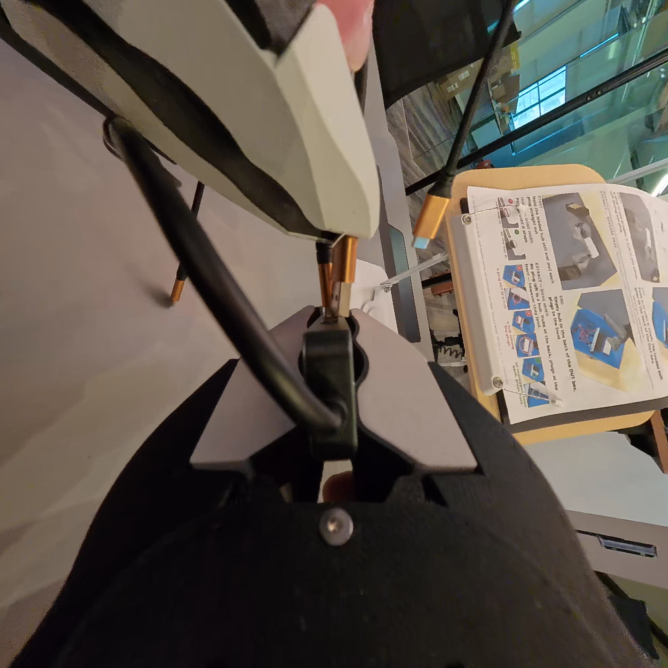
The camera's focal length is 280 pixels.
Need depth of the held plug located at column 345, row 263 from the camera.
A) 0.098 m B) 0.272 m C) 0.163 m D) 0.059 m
A
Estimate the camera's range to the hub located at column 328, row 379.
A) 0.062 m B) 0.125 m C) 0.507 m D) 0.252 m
A
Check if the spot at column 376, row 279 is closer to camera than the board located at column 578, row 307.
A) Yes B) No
B
